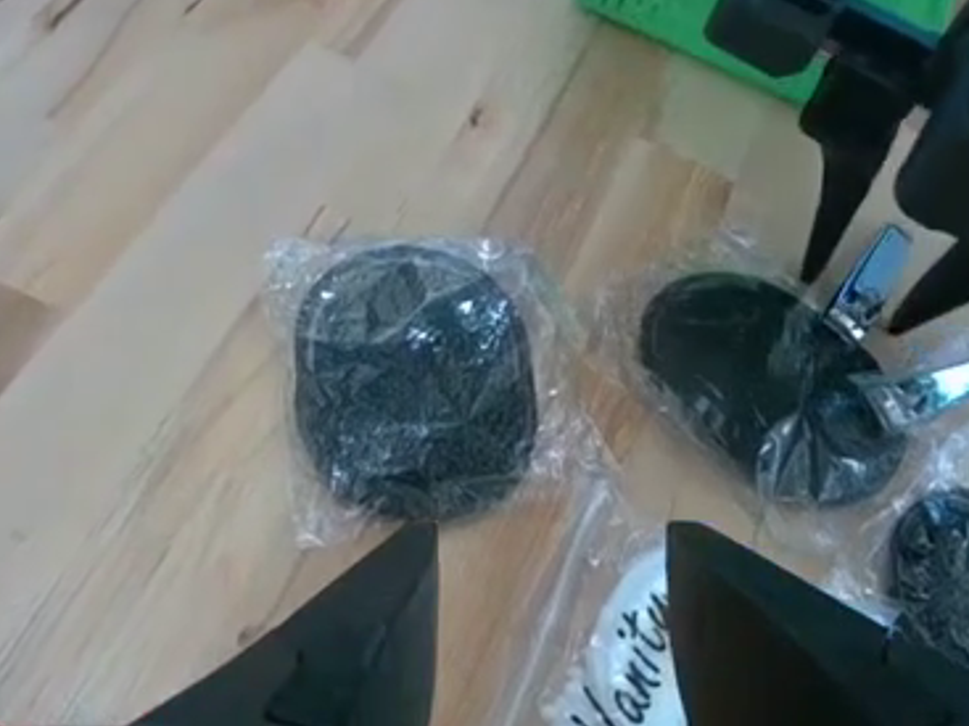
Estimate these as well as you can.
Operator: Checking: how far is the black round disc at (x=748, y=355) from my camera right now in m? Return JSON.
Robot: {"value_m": 0.286}
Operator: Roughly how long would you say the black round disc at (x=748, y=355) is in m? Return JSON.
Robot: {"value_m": 0.097}
